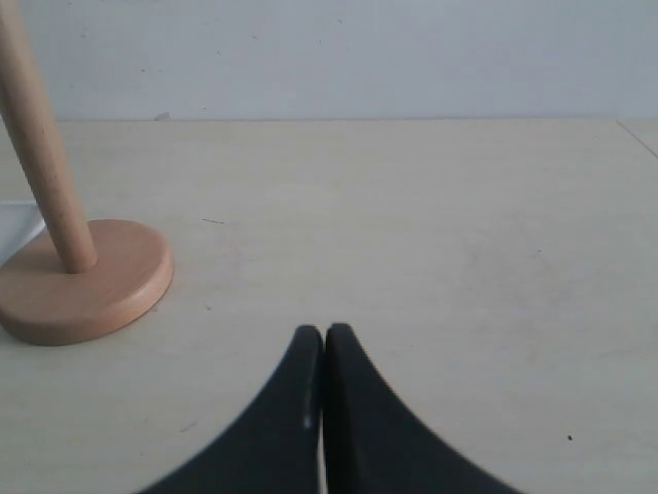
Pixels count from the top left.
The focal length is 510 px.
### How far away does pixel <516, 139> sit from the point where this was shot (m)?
about 0.628 m

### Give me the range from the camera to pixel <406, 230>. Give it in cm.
about 47.0 cm

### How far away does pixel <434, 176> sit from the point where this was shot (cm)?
about 55.2 cm

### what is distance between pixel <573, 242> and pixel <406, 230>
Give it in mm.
about 145 mm

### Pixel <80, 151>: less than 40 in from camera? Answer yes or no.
yes

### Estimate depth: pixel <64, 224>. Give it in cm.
about 36.4 cm

